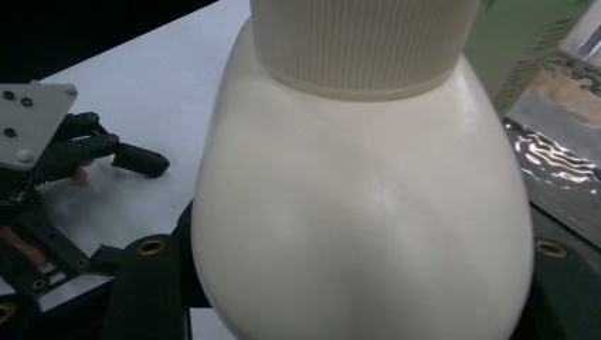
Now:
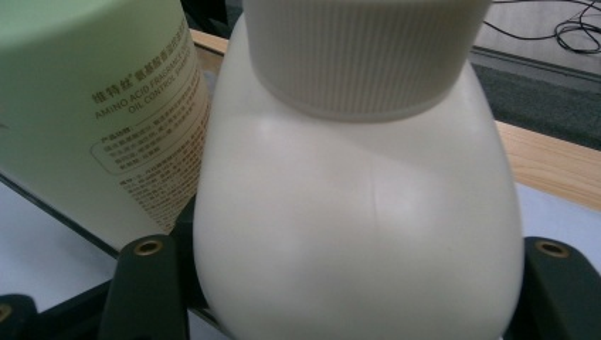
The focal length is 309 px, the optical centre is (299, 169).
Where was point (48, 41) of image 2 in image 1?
out of view
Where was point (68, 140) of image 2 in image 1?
[539, 18]
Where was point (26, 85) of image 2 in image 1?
out of view
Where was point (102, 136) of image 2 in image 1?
[552, 22]
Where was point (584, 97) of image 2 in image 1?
out of view
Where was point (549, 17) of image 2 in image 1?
out of view
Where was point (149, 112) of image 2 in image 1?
[578, 15]
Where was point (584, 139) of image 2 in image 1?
out of view
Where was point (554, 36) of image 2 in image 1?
out of view
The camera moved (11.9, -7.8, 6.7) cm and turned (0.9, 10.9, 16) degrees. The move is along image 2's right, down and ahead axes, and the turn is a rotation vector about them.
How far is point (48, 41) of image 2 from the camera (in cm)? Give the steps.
Match in image 1: out of view, so can't triangulate
Estimated depth ≈ 6.5 cm
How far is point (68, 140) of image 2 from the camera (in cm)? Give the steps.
Match in image 1: (539, 18)
Lens distortion: small
Corrected for the turn = (539, 18) rotated by (-0.9, -10.9, -16) degrees = (413, -7)
Shift in x = 413 − 68 = 345 px
Pixels from centre = 413 − 299 = 114 px
Depth = (focal length × move right − pixels from centre × move ahead) / shift = (309 × 11.9 − 114 × 6.7) / 345 = (3677.1 − 763.8) / 345 = 2913.3 / 345 = 8.4 cm
